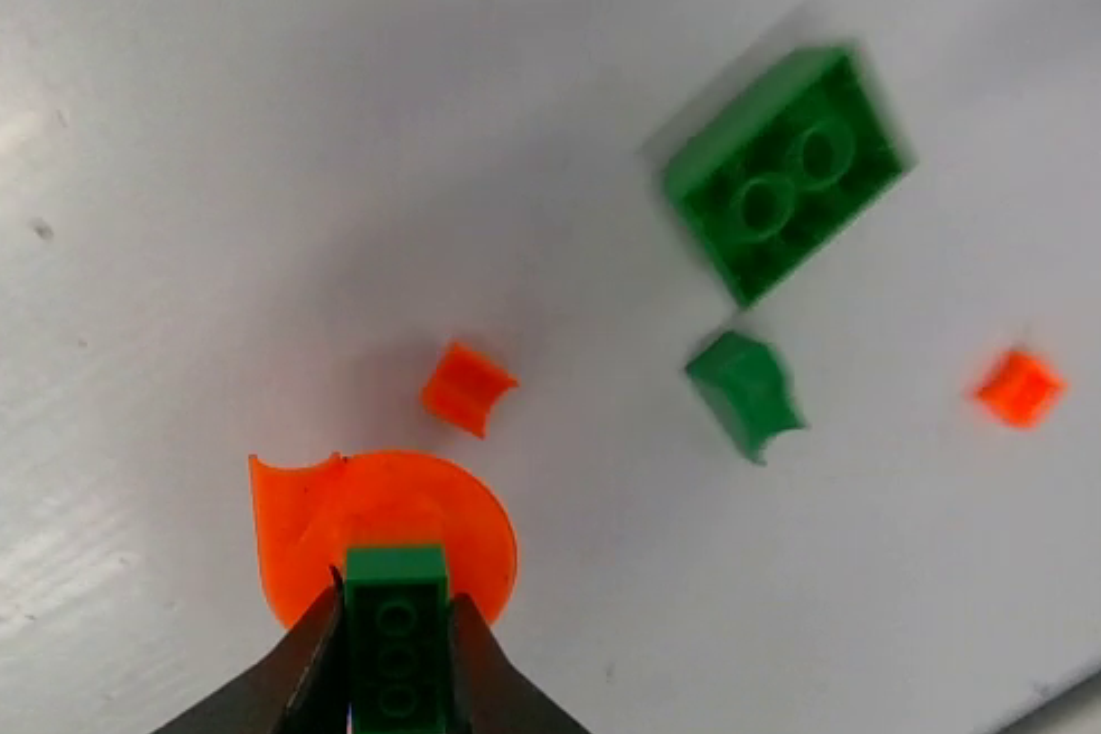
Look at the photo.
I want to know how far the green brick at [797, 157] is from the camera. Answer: 16.9 cm
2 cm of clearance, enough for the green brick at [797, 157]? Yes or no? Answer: no
